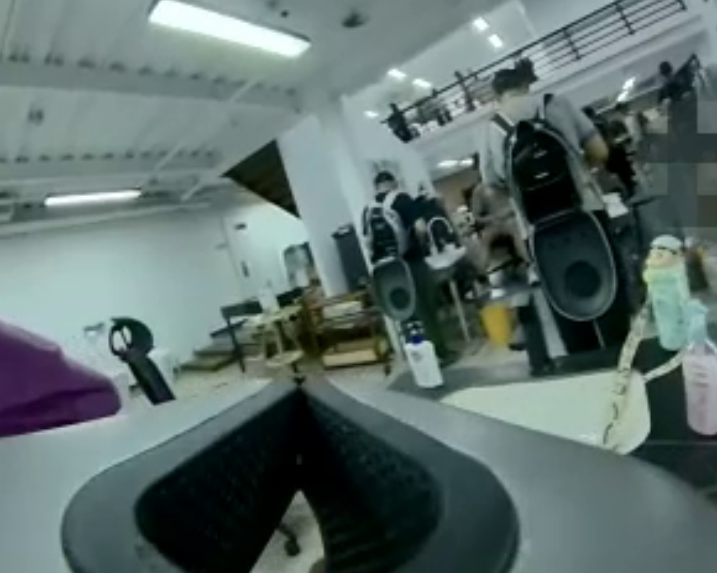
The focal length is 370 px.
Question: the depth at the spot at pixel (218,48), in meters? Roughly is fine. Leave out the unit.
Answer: 2.30

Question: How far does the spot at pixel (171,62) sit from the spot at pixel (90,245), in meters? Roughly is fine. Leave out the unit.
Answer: 3.06

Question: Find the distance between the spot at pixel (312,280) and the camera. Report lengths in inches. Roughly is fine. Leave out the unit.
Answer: 194

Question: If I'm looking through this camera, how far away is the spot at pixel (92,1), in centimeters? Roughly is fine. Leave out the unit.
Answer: 134

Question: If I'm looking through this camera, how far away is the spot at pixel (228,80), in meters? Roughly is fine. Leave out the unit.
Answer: 2.85

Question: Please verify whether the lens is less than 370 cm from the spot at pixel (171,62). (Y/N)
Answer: Y

